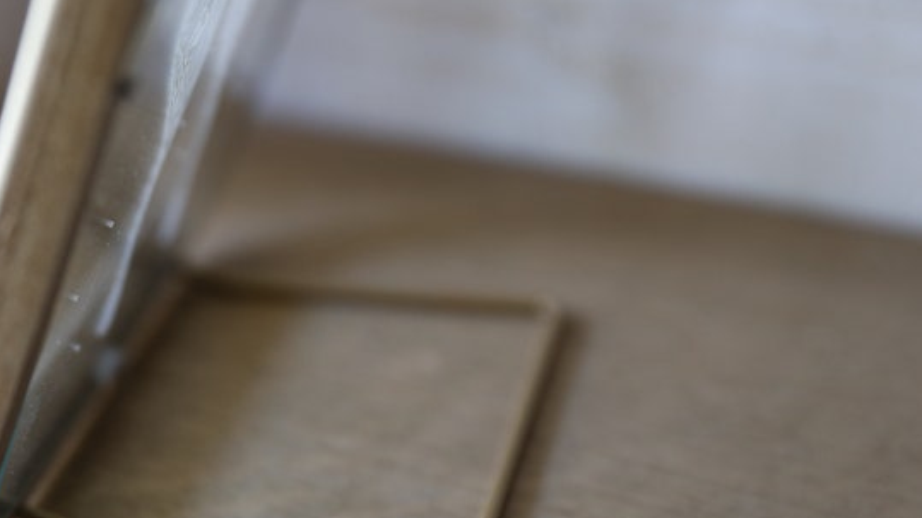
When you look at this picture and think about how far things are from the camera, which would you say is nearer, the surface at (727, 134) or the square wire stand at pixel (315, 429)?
square wire stand at pixel (315, 429)

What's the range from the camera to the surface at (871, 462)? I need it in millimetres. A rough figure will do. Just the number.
282

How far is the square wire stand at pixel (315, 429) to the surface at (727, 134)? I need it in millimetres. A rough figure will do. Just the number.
119

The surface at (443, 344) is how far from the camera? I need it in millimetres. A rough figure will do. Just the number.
312

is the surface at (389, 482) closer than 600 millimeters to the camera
Yes

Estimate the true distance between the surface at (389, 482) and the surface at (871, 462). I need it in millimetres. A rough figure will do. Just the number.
67

